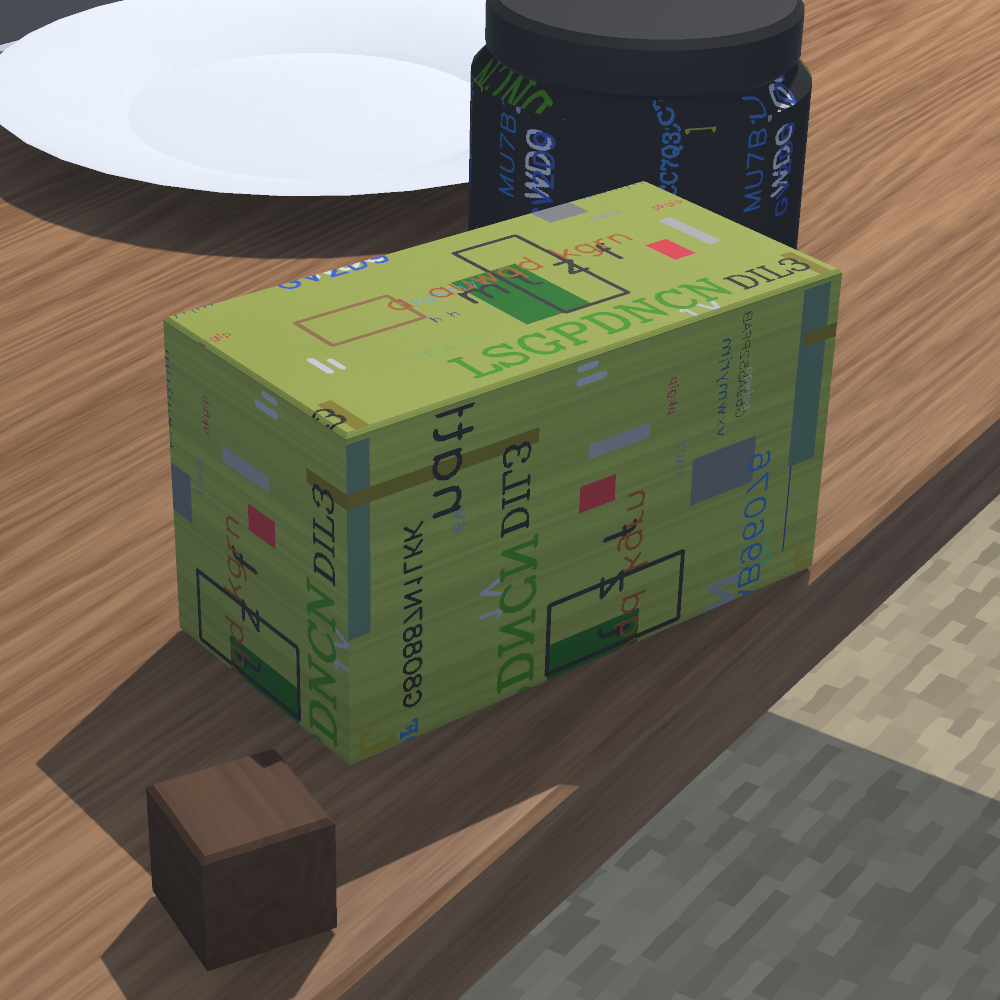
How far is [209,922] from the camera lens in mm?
395

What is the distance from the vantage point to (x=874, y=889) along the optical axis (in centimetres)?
165.6

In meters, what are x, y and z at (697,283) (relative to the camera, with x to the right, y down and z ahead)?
(0.041, -0.045, 0.480)

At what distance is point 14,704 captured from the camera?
1.543 ft

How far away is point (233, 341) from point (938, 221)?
32.2 centimetres

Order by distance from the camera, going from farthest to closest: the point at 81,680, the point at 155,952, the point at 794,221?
the point at 794,221
the point at 81,680
the point at 155,952

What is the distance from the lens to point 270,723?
46.7cm

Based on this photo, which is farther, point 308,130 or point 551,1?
point 308,130

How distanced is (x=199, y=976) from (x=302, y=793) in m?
0.036

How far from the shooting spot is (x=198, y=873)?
39.1 cm

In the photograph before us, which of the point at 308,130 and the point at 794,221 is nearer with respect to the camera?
the point at 794,221

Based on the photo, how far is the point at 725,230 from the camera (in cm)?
50.5

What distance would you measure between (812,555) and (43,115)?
1.084 ft

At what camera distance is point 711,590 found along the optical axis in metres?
0.504

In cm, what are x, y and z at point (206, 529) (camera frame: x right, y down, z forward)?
(-6.0, 0.6, 47.2)

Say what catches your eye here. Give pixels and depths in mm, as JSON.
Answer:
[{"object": "cube", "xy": [242, 858], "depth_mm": 392}, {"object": "plate", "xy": [253, 93], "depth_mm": 783}]

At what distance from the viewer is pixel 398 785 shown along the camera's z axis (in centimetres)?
44.9

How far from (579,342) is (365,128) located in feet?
1.054
